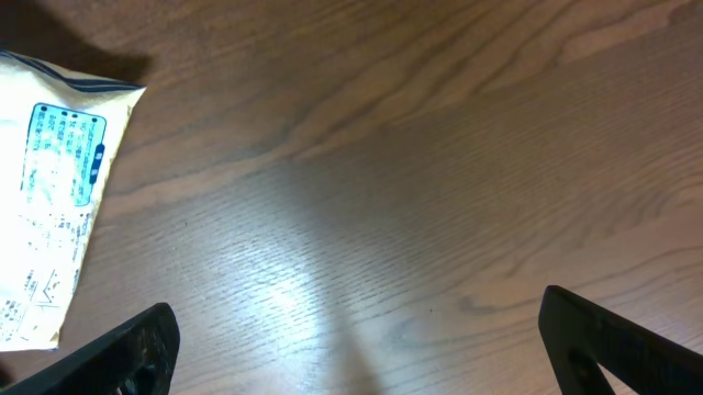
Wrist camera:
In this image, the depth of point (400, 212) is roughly 29.7 centimetres.
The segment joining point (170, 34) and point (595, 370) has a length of 26.7 centimetres.
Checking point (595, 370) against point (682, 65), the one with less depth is point (595, 370).
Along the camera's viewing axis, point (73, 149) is 20.4 centimetres out.
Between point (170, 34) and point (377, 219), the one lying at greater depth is point (377, 219).
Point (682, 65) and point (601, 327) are 35.5 centimetres apart.
